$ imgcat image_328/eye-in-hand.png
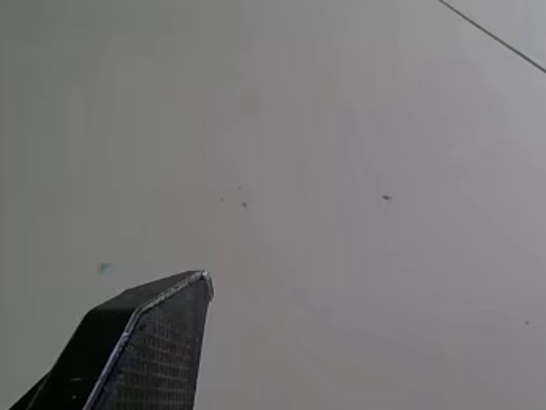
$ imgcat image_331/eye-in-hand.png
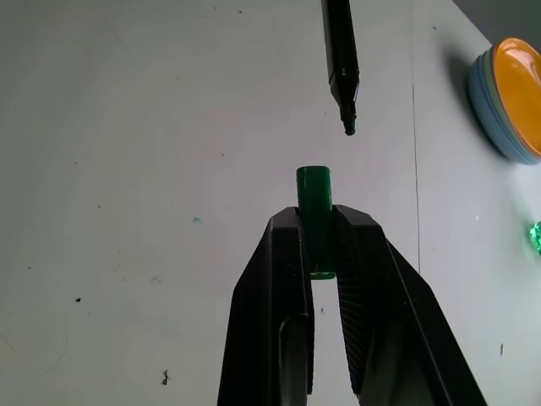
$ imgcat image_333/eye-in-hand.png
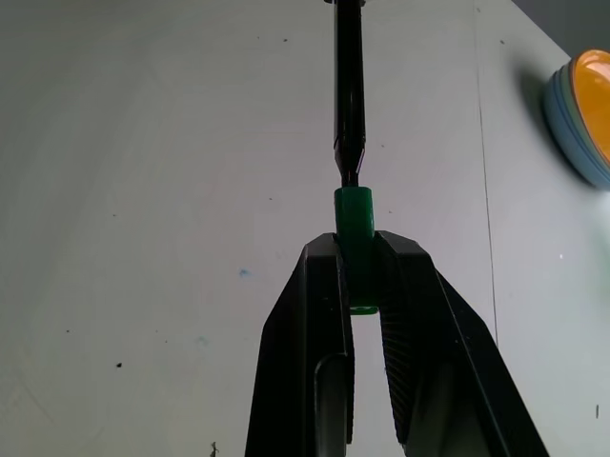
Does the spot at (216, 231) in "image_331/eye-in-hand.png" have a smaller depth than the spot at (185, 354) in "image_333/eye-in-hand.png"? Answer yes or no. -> No
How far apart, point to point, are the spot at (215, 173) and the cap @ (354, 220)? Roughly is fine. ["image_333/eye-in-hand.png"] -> 5 in
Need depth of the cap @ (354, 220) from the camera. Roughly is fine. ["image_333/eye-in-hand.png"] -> 4 in
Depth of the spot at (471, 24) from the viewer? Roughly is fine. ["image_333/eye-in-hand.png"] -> 18 in
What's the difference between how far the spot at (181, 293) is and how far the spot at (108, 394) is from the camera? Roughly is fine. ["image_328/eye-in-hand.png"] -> 1 in
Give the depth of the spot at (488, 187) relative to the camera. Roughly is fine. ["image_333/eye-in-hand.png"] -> 14 in
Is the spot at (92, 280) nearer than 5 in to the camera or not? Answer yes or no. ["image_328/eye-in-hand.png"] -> No
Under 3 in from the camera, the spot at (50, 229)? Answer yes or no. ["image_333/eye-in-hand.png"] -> No
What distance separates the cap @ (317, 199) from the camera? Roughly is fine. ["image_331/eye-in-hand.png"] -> 4 in
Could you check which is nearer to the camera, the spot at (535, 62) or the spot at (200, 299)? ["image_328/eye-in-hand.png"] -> The spot at (200, 299)
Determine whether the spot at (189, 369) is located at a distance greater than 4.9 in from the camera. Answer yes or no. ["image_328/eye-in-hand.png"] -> No
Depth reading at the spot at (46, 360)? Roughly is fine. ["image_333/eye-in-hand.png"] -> 6 in
